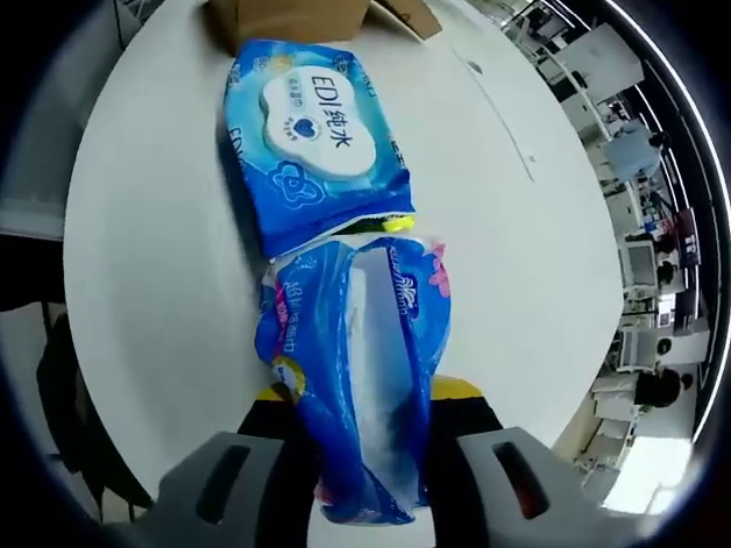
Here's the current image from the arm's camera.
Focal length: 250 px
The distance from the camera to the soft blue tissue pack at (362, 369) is 3 inches.
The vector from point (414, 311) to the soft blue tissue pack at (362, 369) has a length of 1 inch.
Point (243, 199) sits 6 inches from the camera.
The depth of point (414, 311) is 3 inches.
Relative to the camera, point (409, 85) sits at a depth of 9 inches.
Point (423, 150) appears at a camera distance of 8 inches.
